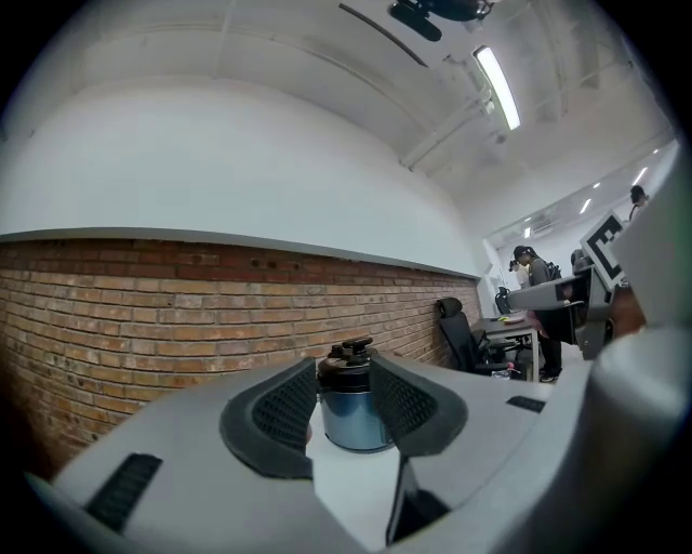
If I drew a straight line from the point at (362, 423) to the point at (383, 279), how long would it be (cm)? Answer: 86.3cm
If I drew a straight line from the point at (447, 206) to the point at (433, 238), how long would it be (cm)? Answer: 139.7cm
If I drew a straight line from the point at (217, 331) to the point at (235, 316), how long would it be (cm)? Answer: 8.8cm
